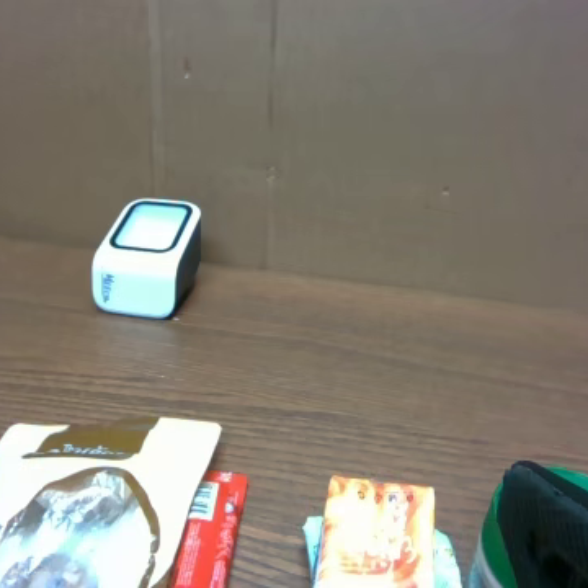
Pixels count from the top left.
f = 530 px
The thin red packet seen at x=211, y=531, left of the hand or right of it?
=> Left
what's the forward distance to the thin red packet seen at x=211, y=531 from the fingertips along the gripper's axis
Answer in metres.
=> Approx. 0.138 m
